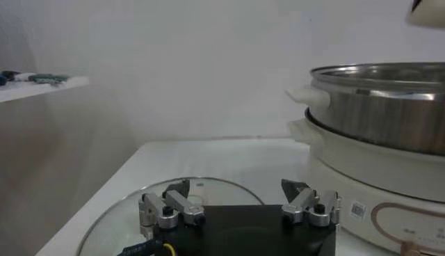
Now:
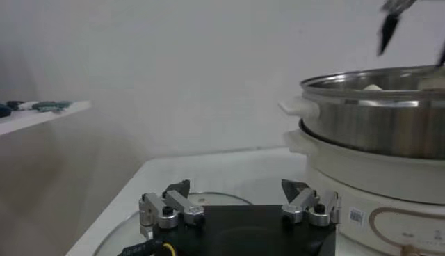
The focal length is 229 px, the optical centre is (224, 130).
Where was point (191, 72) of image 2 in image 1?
[195, 54]
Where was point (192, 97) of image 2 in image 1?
[195, 80]
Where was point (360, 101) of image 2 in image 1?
[372, 92]
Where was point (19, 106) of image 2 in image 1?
[15, 76]
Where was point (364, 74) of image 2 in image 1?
[376, 68]
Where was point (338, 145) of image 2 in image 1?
[345, 136]
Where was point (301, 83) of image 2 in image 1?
[311, 71]
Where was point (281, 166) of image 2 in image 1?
[281, 156]
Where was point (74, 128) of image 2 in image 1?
[71, 104]
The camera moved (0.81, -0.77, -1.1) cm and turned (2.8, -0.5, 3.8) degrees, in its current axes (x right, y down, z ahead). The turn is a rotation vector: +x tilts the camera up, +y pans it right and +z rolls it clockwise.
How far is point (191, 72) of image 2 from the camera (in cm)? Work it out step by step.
In image 1: (195, 54)
Lens distortion: small
Without the rotation = (195, 54) rotated by (-2.8, 0.5, -3.8) degrees = (193, 68)
Disparity in y = 68 − 72 = -4 px, too small to triangulate
Estimated depth ≈ 64.4 cm
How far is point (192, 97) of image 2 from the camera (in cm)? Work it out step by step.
In image 1: (195, 80)
Lens distortion: small
Without the rotation = (195, 80) rotated by (-2.8, 0.5, -3.8) degrees = (194, 94)
Disparity in y = 94 − 97 = -3 px, too small to triangulate
Estimated depth ≈ 66.4 cm
